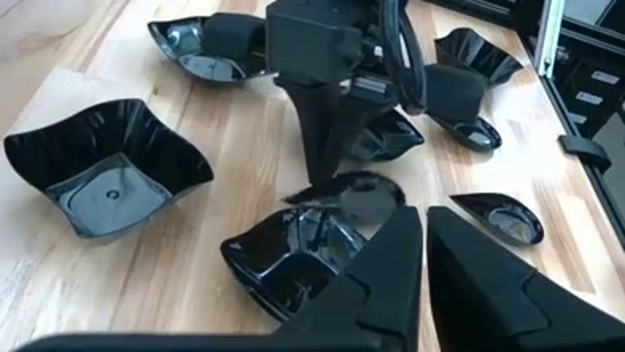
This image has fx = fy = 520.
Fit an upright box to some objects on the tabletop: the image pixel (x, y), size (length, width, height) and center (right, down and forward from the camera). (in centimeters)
- black square bowl: [110, 166], [8.4, 8.0, 3.4], [-12.0, 0.0, 33.3] cm

